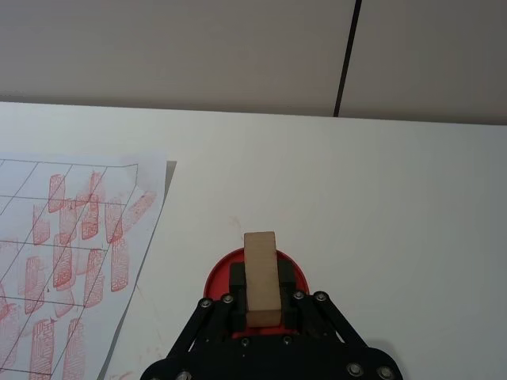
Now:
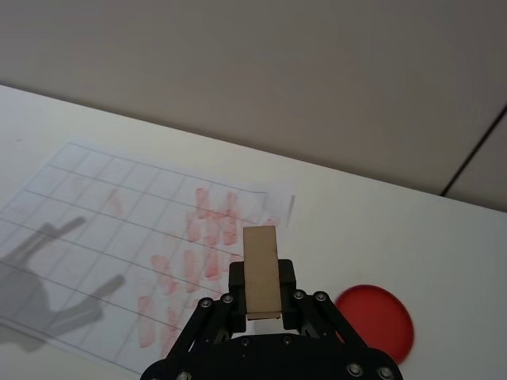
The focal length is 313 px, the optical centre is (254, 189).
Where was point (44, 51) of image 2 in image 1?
out of view
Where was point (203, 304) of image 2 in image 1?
on the gripper
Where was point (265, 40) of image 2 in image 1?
out of view
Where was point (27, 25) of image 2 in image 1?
out of view
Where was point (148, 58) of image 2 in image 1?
out of view
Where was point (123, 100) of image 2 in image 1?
out of view
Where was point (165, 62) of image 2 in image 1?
out of view
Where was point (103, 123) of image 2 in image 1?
out of view
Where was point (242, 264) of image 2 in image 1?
on the gripper
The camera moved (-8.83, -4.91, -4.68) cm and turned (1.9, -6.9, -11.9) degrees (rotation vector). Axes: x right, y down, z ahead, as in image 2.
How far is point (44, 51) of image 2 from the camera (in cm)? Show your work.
Same point in image 1: out of view, so can't triangulate
Estimated depth ≈ 38.3 cm
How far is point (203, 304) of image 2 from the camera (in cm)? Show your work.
Same point in image 1: it moves with the camera, so can't triangulate
Estimated depth ≈ 14.6 cm
